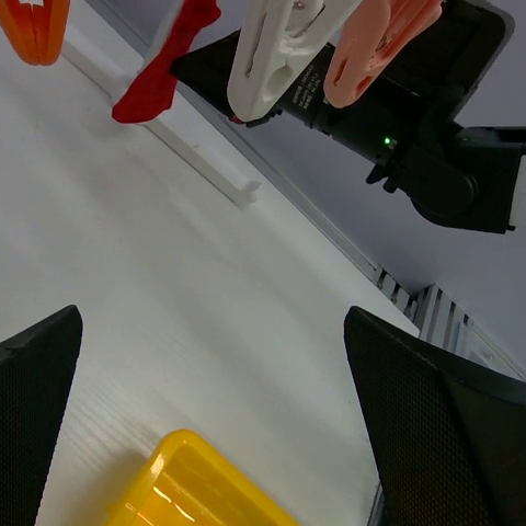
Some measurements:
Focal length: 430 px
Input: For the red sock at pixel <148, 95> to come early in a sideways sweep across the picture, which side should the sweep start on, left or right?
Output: left
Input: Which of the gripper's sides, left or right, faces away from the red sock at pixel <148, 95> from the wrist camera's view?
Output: right
